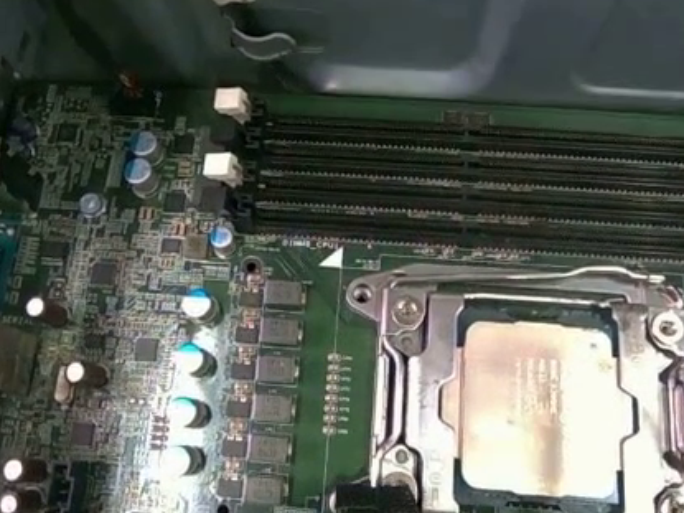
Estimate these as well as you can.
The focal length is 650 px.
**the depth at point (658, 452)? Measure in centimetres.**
approximately 16.7 cm

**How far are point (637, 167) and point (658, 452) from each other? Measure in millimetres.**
approximately 81 mm

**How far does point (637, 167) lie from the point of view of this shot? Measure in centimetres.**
approximately 19.3 cm

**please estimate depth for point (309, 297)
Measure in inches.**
approximately 7.4 in

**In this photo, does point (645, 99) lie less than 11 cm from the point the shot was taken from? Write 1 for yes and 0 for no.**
0

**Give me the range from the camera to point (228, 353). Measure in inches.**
approximately 7.2 in

